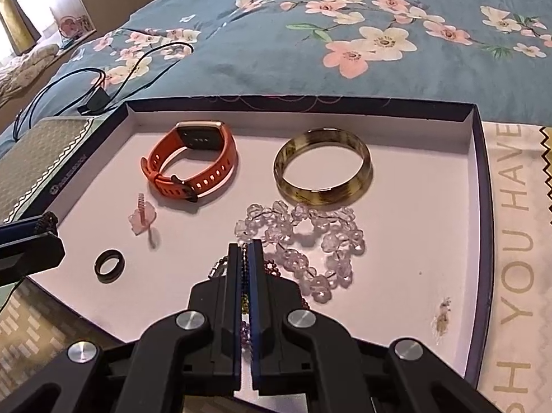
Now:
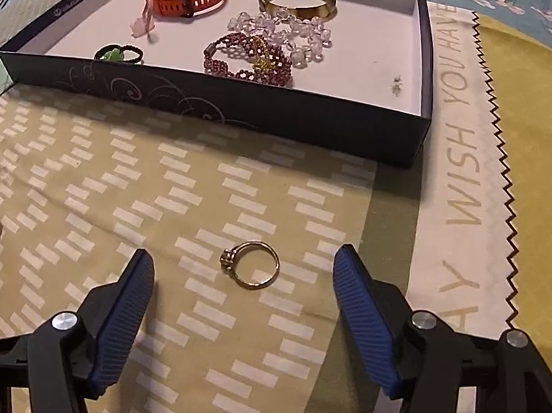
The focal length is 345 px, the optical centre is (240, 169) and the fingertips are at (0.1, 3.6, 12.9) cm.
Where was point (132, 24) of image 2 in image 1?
[130, 216]
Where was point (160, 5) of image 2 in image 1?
[159, 187]
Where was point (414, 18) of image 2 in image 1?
[470, 163]
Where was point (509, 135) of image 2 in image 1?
out of view
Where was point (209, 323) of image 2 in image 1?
out of view
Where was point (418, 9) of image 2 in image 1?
[475, 151]
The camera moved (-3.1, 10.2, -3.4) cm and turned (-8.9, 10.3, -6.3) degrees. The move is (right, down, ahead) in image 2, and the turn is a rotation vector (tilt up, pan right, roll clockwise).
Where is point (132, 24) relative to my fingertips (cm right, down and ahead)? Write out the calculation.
Same point in image 1: (130, 216)
Lens distortion: too large to triangulate
Depth ≈ 24.6 cm
Right of the camera ≈ -8.6 cm
Down from the camera ≈ -11.5 cm
From the fingertips = (right, down, depth) - fingertips = (-8.6, -11.5, 24.6) - (0.1, 3.6, 12.9) = (-8.7, -15.1, 11.7) cm
Would the fingertips close on that exact spot? no
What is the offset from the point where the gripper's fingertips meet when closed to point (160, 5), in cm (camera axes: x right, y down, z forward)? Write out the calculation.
Same point in image 1: (159, 187)
Lens distortion: too large to triangulate
Depth ≈ 25.3 cm
Right of the camera ≈ -6.5 cm
Down from the camera ≈ -13.4 cm
From the fingertips = (right, down, depth) - fingertips = (-6.5, -13.4, 25.3) - (0.1, 3.6, 12.9) = (-6.6, -17.0, 12.4) cm
Would the fingertips close on that exact spot? no
